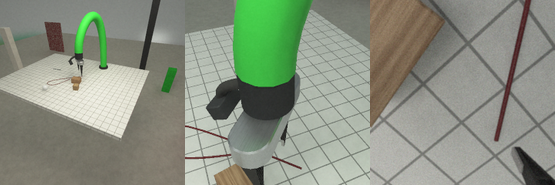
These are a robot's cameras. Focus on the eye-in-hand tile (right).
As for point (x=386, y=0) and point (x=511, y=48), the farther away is point (x=511, y=48).
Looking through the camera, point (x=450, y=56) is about 6 inches away.
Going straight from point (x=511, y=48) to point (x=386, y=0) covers 4 inches.
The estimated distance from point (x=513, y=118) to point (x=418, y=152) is 3 inches.
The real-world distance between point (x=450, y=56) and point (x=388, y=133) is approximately 3 inches.
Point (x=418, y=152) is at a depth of 7 inches.
